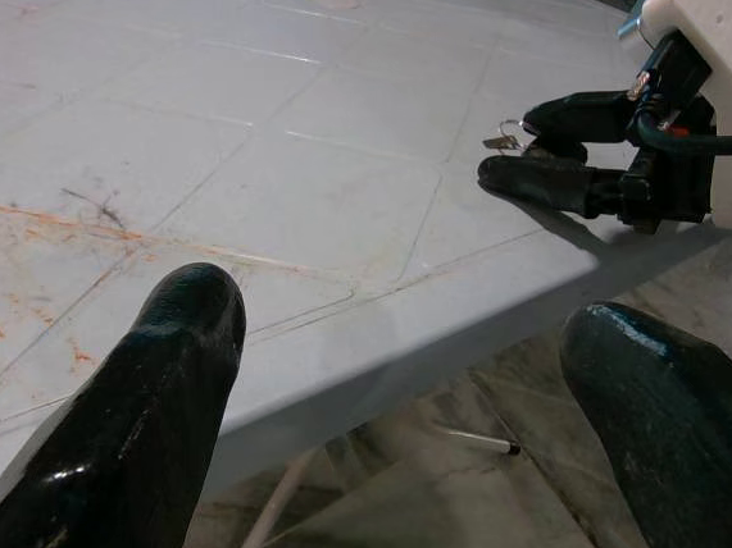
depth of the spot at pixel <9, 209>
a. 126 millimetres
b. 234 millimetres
b. 234 millimetres
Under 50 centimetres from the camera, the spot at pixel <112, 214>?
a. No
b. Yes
b. Yes
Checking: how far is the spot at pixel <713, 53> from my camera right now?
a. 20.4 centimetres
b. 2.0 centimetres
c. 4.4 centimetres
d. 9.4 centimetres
a. 20.4 centimetres
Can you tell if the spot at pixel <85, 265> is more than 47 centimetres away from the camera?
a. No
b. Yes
a. No
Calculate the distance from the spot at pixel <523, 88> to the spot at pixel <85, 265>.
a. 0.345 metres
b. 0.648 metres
a. 0.345 metres
